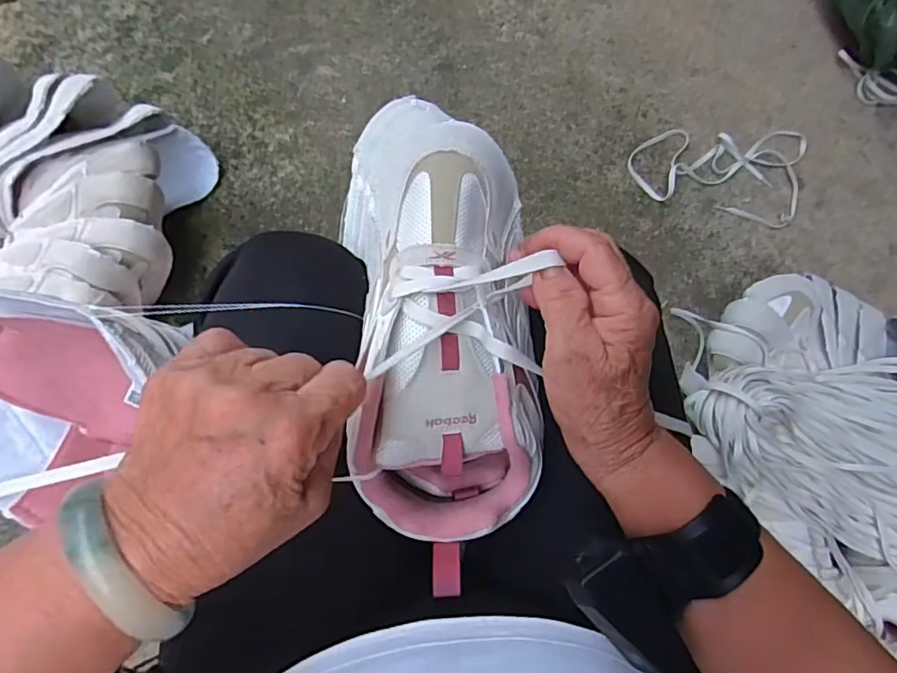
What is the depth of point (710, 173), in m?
0.863
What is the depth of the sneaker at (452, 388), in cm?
33.3
